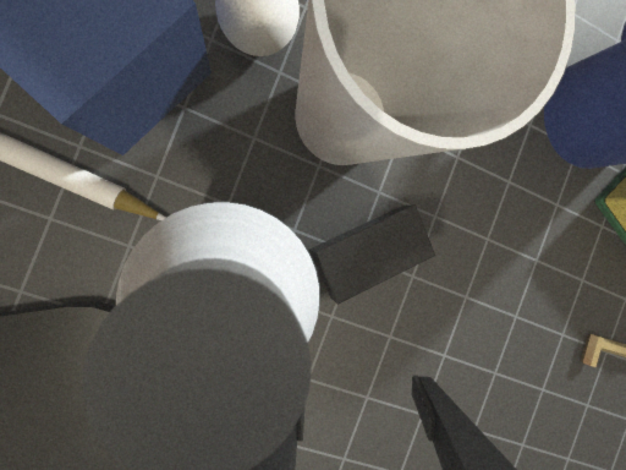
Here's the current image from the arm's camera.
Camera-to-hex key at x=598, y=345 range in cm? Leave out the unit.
24
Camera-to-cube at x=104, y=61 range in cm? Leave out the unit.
12
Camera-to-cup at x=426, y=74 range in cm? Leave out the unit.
16
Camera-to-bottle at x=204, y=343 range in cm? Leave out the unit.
5
